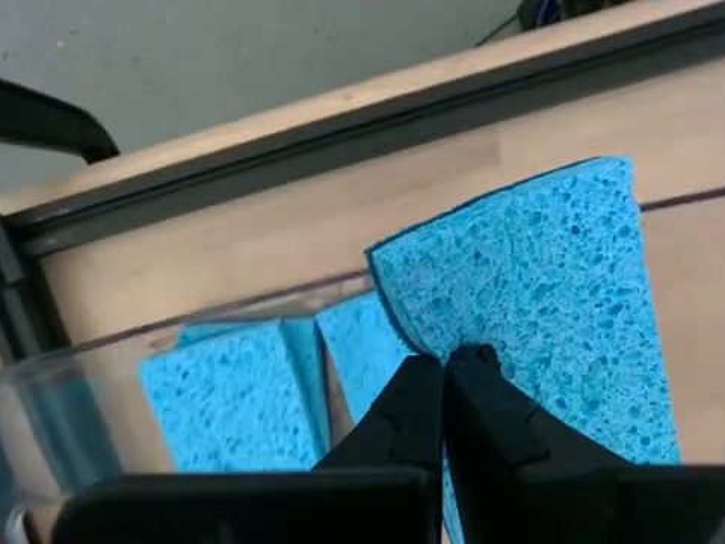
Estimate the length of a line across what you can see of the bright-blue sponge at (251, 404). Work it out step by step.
Actual span ≈ 6.0 cm
Edges: (164, 431), (300, 390)
Span in pixels = √((300 - 164)² + (431 - 390)²) = 142 px
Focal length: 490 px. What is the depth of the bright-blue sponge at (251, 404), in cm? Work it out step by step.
Distance = focal length × actual span / span in pixels = 490 × 6.0 / 142 = 20.7 cm
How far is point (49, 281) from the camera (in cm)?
23.3
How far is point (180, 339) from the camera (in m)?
0.21
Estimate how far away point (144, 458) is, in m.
0.25
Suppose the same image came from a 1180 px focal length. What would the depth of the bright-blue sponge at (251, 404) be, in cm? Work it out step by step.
Distance = focal length × actual span / span in pixels = 1180 × 6.0 / 142 = 49.9 cm
